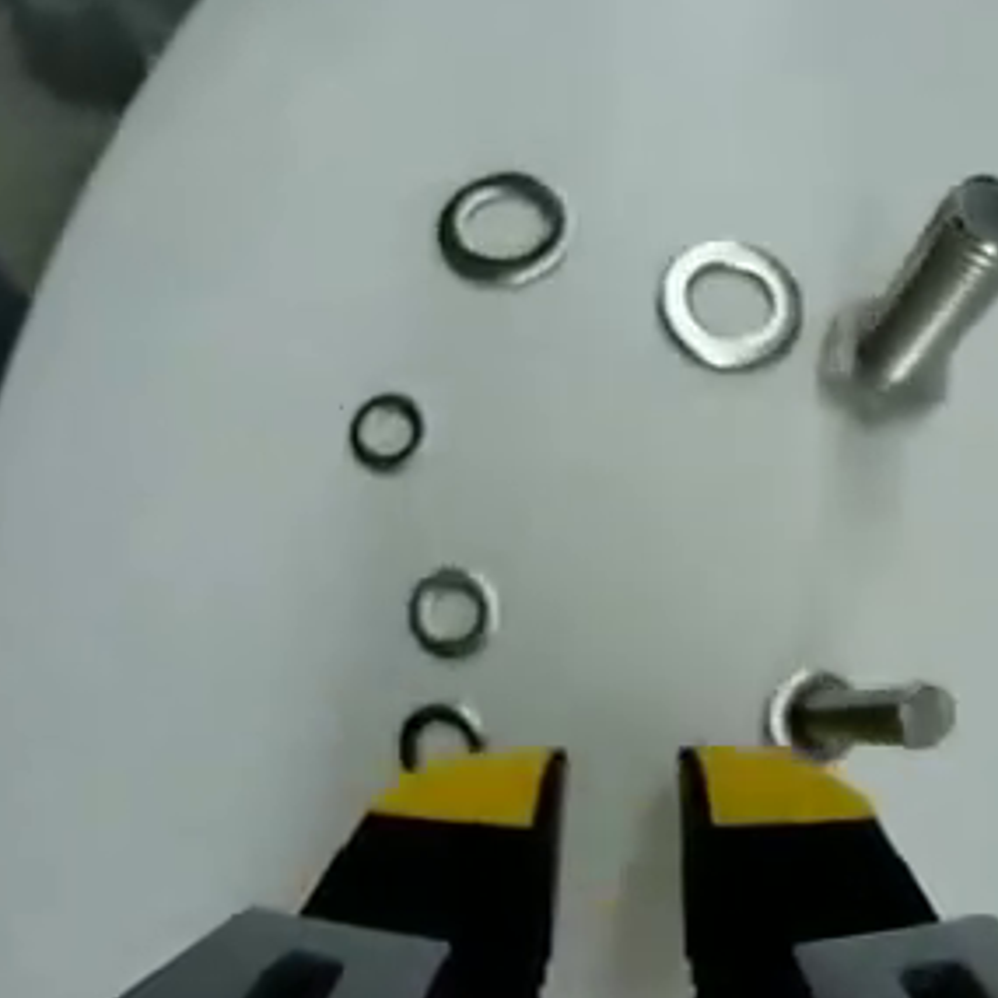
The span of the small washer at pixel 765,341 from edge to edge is 0.04 metres.
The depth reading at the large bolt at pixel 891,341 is 0.15 metres.
